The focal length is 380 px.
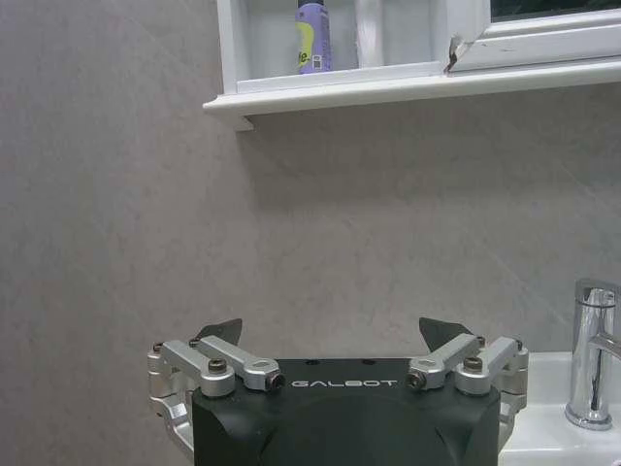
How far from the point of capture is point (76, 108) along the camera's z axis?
615 millimetres

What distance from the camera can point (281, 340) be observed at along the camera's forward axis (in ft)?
2.010

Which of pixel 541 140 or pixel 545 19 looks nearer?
pixel 545 19

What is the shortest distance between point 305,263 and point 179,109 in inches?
12.26

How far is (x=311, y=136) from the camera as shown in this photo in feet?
1.895

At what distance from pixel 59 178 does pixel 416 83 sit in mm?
577

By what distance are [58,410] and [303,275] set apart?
50.3 cm

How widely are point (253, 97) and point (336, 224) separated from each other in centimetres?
22.3

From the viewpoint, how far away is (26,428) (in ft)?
2.224

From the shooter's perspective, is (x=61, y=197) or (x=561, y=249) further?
(x=61, y=197)

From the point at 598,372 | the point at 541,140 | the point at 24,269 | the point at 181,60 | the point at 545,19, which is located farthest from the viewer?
the point at 24,269

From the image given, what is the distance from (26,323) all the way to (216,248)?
0.373 meters

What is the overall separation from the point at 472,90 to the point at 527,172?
0.177 metres

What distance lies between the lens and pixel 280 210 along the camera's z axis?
59.3 centimetres

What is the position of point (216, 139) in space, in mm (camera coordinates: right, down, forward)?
(-148, -153, 594)

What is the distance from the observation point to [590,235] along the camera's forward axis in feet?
1.803

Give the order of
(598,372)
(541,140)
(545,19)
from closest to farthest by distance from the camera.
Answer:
(545,19) → (598,372) → (541,140)

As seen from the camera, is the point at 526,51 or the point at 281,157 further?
the point at 281,157

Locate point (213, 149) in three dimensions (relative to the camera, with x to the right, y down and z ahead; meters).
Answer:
(-0.153, -0.137, 0.596)

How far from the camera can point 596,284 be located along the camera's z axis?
473 millimetres

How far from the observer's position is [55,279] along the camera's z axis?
2.117ft

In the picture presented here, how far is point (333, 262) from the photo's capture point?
1.942 ft

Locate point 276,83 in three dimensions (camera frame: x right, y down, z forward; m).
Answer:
(-0.044, -0.192, 0.474)
